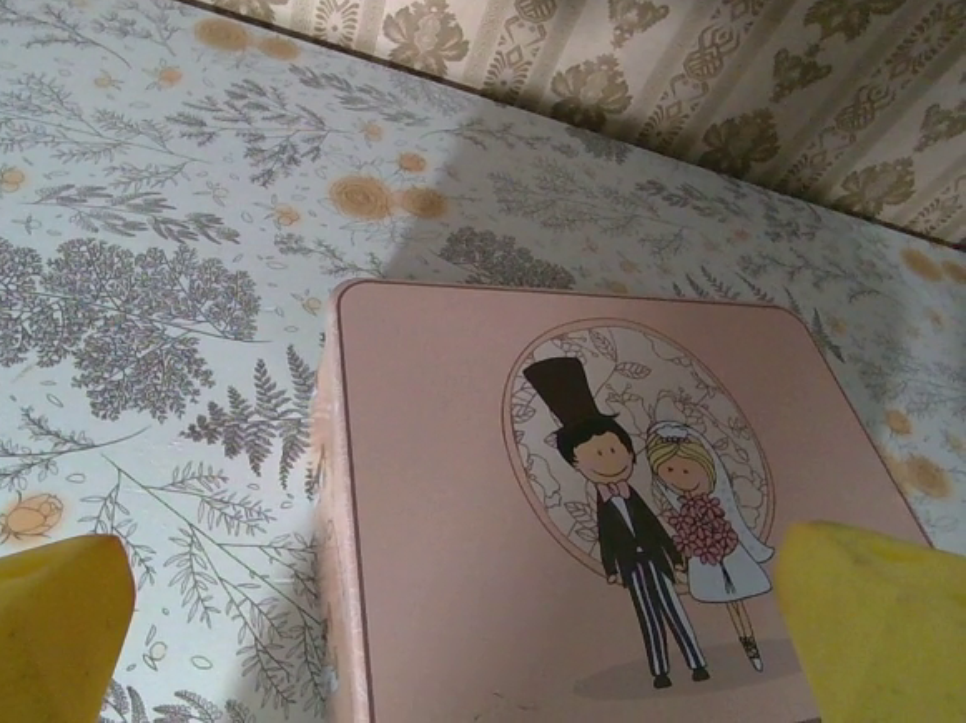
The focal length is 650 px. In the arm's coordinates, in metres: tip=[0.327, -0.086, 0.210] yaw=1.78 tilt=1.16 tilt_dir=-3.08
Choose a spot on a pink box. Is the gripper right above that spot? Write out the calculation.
Pink box: at (451, 424)
Going straight down, the gripper lands: below the image
Offset right in the image ≈ 0.036 m
Offset up in the image ≈ 0.088 m
Image right, in the arm's axes = (cos(yaw), sin(yaw)) = (cos(1.78), sin(1.78)) = (-0.208, 0.978)
Image up, in the arm's axes = (-sin(yaw), cos(yaw)) = (-0.978, -0.208)
Move = offset right × image right + offset up × image up = 0.036 × (-0.208, 0.978) + 0.088 × (-0.978, -0.208) = (-0.094, 0.017) m
Target = tip + move = (0.327, -0.086) + (-0.094, 0.017) = (0.233, -0.069) m
Length of the move = √((-0.094)² + 0.017²) = 0.096 m
Lined up (within 0.02 m)? 0.096 ≥ 0.02, so no
